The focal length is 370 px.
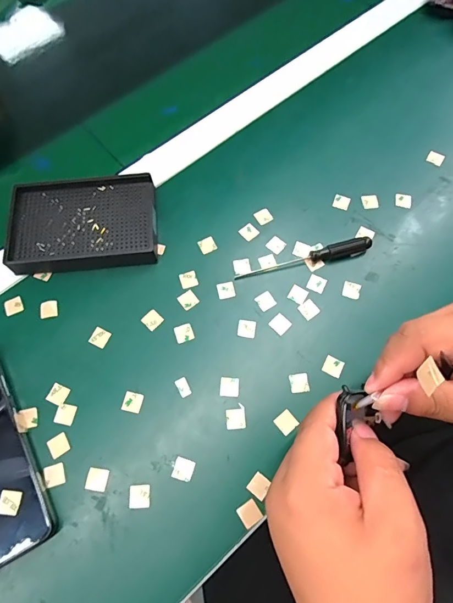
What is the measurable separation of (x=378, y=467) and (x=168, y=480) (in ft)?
0.54

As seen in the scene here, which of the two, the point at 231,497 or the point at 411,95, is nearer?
the point at 231,497

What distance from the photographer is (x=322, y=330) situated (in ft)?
1.09

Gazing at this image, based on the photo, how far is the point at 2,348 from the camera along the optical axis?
1.074 feet

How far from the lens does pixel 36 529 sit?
0.897 ft

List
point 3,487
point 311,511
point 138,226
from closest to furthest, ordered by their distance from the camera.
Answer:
point 311,511, point 3,487, point 138,226

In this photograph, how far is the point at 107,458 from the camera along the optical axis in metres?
0.30

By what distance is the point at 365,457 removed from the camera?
0.697 feet

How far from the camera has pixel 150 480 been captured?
29.1cm

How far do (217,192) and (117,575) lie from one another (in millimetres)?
340

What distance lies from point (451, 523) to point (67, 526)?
0.27 m

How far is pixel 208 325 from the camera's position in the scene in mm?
336

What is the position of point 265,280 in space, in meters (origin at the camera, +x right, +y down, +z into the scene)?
(0.037, -0.019, 0.349)

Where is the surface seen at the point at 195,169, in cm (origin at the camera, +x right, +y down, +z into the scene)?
(-3.3, -14.1, 39.5)

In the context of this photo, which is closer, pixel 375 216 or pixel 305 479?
pixel 305 479

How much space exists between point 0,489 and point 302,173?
39.1 centimetres

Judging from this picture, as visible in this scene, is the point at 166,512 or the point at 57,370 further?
the point at 57,370

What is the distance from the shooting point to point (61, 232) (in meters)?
0.36

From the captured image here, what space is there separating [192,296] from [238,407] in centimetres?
10.9

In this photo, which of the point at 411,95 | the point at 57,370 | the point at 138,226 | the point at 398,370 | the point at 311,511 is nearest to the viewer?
the point at 311,511

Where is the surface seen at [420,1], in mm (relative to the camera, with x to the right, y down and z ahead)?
(261, -404, 497)

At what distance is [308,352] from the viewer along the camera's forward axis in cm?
32.6

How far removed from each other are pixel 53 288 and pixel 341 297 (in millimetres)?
272
